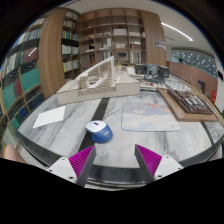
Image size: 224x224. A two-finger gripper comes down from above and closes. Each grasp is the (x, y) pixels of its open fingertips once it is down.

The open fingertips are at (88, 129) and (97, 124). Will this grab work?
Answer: No

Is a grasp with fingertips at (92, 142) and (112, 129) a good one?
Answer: Yes

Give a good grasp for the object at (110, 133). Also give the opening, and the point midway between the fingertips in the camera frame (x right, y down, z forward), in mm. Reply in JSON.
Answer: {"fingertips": [[90, 140], [110, 127]], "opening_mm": 89, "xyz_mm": [-37, 74, 285]}

